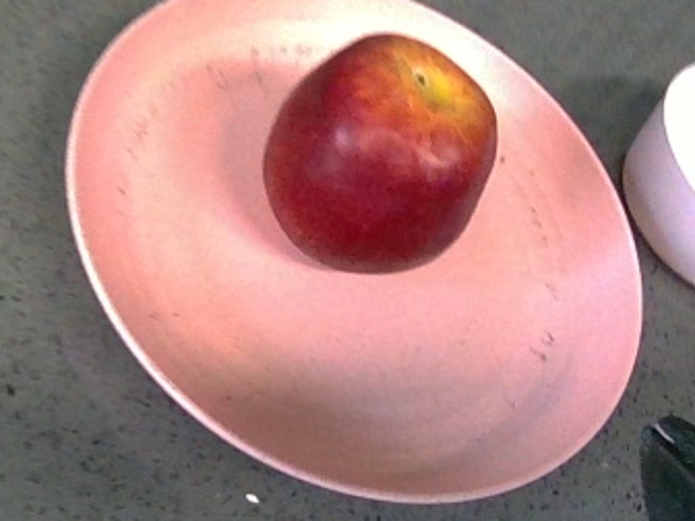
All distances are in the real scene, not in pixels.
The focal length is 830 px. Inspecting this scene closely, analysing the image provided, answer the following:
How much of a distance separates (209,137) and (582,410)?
0.170 metres

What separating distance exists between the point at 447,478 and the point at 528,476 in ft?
0.081

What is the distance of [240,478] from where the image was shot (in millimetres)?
261

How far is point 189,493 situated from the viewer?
0.828ft

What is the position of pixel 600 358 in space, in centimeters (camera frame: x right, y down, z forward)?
(9.2, 3.6, 31.8)

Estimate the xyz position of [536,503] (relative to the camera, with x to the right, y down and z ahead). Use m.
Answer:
(0.066, 0.086, 0.302)

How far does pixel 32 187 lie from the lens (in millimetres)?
284

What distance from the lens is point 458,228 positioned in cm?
29.1

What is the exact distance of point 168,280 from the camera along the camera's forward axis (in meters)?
0.283

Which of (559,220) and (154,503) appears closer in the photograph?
(154,503)

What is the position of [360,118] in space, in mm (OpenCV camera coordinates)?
(4, -45, 266)

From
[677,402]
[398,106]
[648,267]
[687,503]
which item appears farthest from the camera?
[648,267]

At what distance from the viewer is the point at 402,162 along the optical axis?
0.267 meters

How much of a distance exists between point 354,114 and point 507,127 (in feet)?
0.436

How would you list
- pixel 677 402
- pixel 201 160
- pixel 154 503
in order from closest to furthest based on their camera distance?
pixel 154 503, pixel 201 160, pixel 677 402

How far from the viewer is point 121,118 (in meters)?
0.298

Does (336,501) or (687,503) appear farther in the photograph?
(336,501)

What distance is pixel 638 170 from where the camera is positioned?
0.393m

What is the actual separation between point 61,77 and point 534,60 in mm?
241

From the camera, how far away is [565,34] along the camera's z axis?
45.9cm

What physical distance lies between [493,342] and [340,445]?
82mm

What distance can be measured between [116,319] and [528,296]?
6.90 inches
